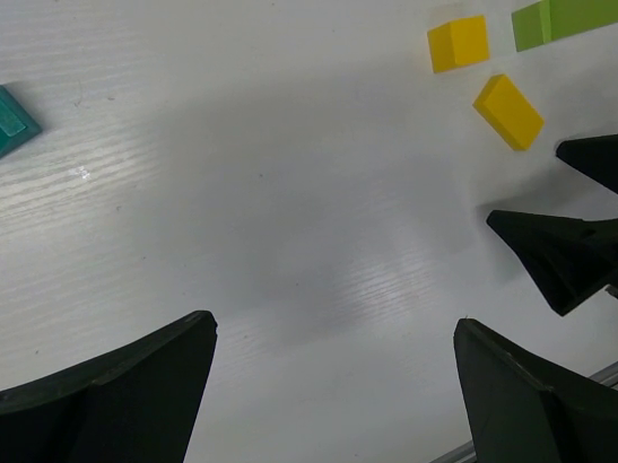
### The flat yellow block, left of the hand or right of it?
right

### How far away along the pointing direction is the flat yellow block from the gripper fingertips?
196 millimeters

